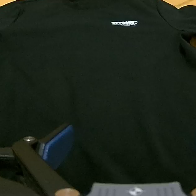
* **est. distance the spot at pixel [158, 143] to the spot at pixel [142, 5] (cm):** 42.7
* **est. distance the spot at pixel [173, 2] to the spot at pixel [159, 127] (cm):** 47.5
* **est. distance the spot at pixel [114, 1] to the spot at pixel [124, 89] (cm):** 35.6
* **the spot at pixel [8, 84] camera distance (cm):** 39.7
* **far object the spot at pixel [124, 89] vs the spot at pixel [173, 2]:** spot at pixel [173, 2]
